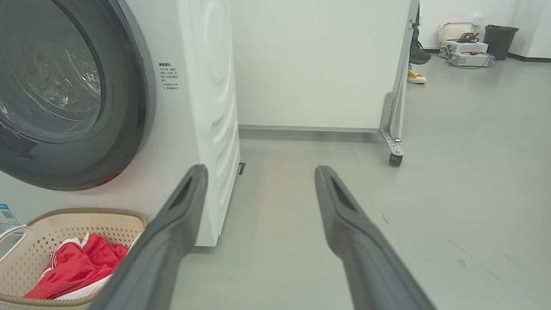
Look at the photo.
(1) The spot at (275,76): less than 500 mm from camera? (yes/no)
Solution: No
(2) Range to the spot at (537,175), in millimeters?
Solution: 1006 mm
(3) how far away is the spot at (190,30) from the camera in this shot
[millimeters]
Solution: 473 mm
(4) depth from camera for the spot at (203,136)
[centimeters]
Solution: 56.0 cm
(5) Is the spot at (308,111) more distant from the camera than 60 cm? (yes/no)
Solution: Yes
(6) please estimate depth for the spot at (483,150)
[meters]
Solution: 1.187 m
